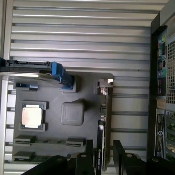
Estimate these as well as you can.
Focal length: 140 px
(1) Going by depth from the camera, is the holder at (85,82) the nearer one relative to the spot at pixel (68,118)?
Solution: no
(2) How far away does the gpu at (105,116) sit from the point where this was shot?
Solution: I'd say 24.9 cm.
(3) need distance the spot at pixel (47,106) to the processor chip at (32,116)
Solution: About 3.8 cm apart.
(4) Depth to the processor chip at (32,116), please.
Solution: Depth: 31.2 cm.
